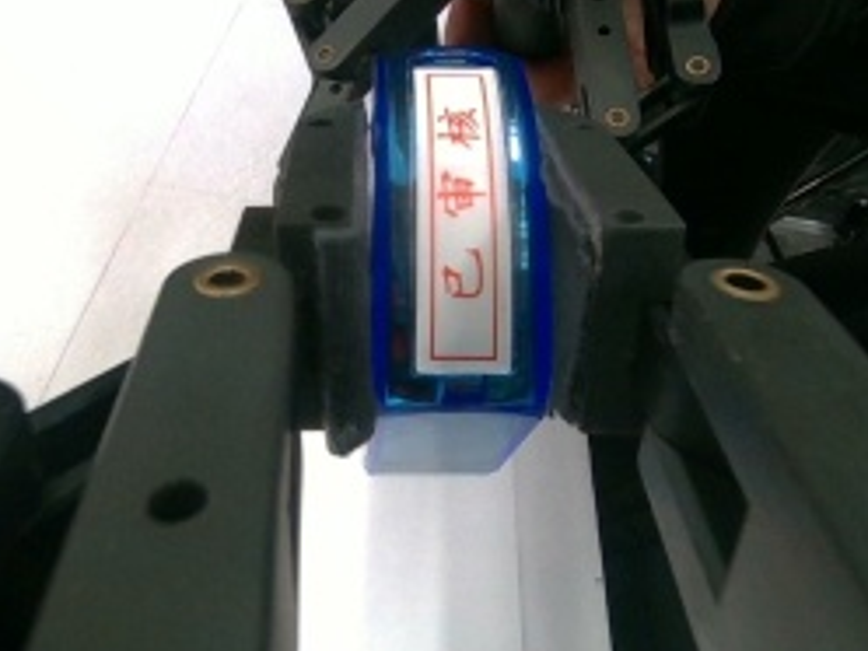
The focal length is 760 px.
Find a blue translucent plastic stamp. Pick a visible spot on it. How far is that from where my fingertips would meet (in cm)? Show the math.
Where the fingertips would meet: pixel (425, 208), depth ≈ 10.8 cm
Blue translucent plastic stamp: pixel (460, 274), depth ≈ 8.2 cm
Forward = object depth - fingertip depth = 8.2 - 10.8 = -2.6 cm
Right of the fingertips ≈ 0.3 cm
Down from the fingertips ≈ 0.8 cm
Distance = sqrt(forward^2 + right^2 + down^2) = sqrt((-2.6)^2 + 0.3^2 + 0.8^2) = 2.7 cm
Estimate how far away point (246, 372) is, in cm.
6.4
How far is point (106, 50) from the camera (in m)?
0.427
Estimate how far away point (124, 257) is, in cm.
31.9
